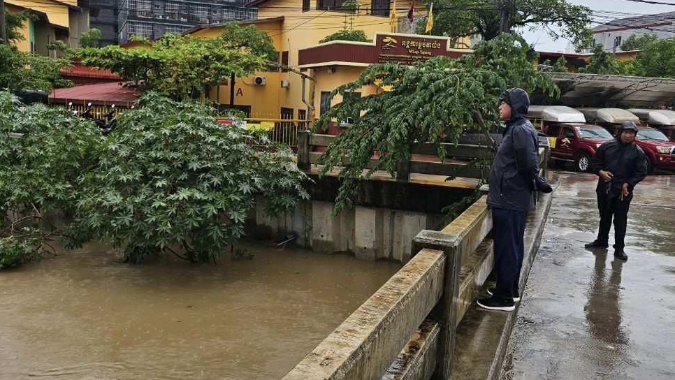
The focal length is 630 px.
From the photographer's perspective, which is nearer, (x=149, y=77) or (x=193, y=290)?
(x=193, y=290)

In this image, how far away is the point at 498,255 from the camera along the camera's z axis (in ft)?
16.9

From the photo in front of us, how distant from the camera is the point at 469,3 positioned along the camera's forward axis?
1284 inches

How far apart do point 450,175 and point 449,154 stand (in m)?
0.52

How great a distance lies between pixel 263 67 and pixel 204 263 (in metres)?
15.6

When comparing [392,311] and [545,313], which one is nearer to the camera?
[392,311]

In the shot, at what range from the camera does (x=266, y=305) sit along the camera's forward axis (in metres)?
9.52

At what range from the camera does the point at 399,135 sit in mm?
7896

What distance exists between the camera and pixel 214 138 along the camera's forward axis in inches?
415

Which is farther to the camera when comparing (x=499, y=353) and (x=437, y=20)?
(x=437, y=20)

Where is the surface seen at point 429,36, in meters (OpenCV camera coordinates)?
(3.53, -5.91, 24.54)

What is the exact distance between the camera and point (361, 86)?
8.42 meters

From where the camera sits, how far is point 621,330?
5.42m

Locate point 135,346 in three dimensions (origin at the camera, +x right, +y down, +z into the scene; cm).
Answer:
(-253, 196, 783)

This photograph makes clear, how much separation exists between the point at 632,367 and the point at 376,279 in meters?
6.41

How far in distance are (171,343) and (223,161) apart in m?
3.53

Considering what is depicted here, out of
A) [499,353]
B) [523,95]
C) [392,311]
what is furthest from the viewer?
[523,95]

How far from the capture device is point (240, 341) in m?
8.16

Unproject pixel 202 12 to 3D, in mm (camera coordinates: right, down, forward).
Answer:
(-15839, -20845, 73790)

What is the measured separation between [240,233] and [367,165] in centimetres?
243

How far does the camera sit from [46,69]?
23798 millimetres

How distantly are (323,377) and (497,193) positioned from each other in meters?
3.38

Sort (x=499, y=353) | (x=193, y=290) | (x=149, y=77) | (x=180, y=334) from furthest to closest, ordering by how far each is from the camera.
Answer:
(x=149, y=77) > (x=193, y=290) > (x=180, y=334) > (x=499, y=353)
